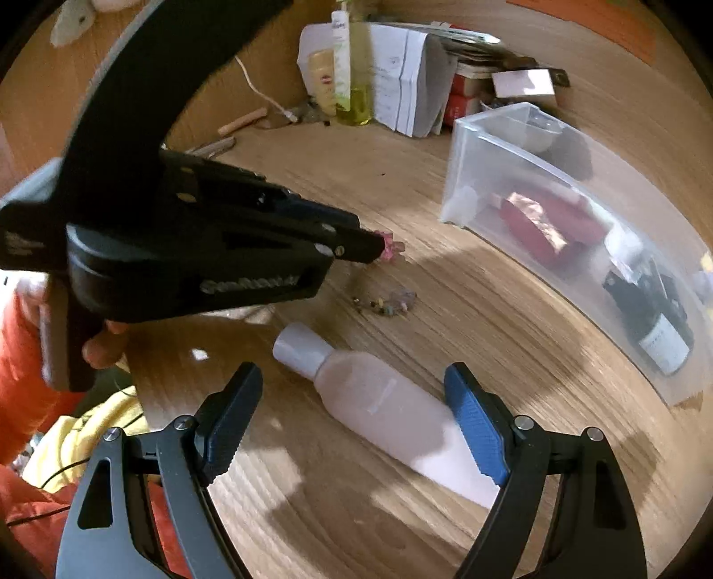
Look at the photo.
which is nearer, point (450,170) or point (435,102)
Point (450,170)
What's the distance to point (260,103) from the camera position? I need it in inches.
Approx. 12.9in
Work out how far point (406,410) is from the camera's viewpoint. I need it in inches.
Approx. 4.1in
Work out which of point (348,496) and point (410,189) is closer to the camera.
Point (348,496)
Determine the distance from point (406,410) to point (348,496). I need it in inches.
Approx. 1.8in
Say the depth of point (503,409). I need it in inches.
Approx. 3.0in
